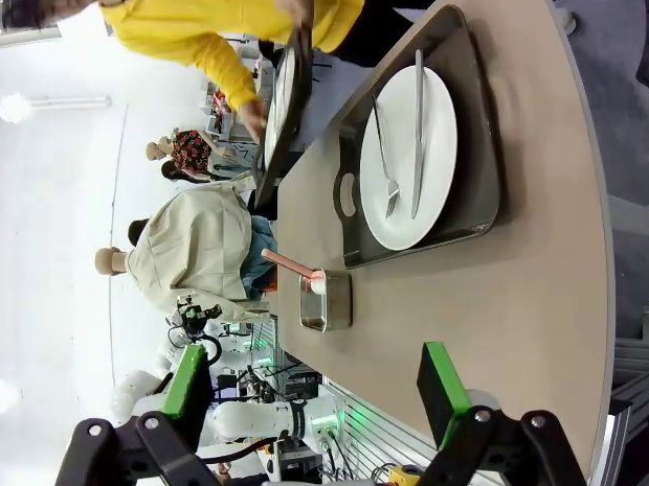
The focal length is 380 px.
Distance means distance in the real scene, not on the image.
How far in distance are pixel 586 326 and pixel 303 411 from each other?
3.286 ft

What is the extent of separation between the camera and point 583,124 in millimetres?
258

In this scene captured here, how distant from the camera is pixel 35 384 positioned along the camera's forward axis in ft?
10.471

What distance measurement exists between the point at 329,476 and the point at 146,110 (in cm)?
415.7

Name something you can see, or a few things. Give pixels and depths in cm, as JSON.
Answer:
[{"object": "resting tray", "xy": [483, 120], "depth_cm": 36.5}]

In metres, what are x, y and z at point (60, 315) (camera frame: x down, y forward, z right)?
(0.773, 3.396, -2.891)

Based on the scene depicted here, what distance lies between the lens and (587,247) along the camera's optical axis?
0.259m

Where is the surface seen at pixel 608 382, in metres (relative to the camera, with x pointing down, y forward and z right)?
(0.109, 0.227, 0.227)

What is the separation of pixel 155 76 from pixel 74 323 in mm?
2889

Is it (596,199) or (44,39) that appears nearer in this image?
(596,199)

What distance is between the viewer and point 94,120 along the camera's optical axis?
3.651 m

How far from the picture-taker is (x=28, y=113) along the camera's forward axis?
10.913 ft

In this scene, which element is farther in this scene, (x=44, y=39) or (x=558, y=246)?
(x=44, y=39)

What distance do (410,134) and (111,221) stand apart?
4000mm

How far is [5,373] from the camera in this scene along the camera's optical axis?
3.053 meters

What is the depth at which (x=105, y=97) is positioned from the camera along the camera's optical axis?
12.173ft

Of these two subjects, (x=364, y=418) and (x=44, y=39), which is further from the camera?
(x=44, y=39)

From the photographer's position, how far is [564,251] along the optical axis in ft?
0.929
